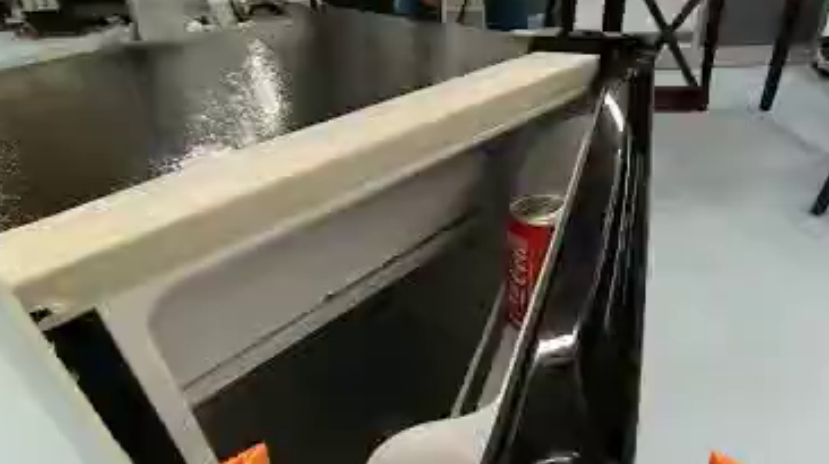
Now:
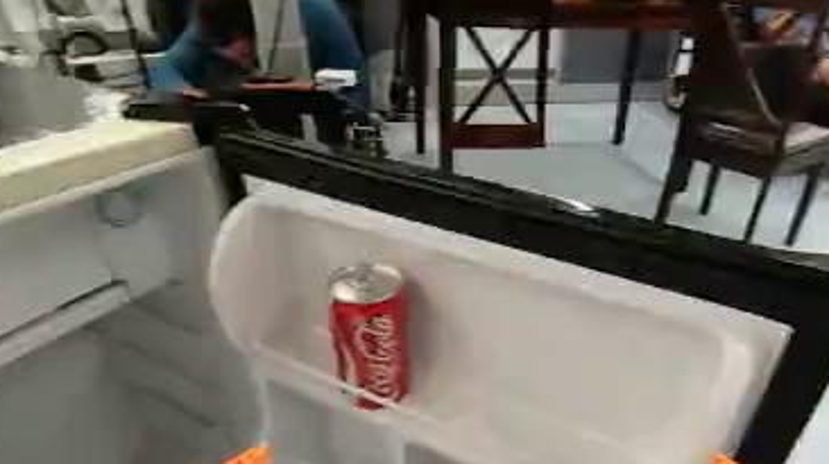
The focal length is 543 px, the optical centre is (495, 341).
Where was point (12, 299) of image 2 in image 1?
[422, 218]
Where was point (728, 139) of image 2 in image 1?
out of view
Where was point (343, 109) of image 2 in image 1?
hidden
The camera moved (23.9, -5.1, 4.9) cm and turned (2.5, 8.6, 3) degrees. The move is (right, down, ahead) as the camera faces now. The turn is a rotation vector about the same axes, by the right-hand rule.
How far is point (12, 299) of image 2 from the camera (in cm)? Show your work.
Match in image 1: (422, 218)
Lens distortion: small
Without the rotation = (422, 218) rotated by (-2.5, -8.6, -3) degrees = (332, 245)
Shift in x = 332 - 12 = 320 px
Pixels from centre = 332 - 495 = -163 px
Depth = (focal length * move right - pixels from centre * move ahead) / shift = (543 * 23.9 - (-163) * 4.9) / 320 = (12977.7 - (-798.7)) / 320 = 13776.4 / 320 = 43.1 cm
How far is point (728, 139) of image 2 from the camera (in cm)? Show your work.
Match in image 1: out of view, so can't triangulate
Depth by eye ≈ 180.9 cm
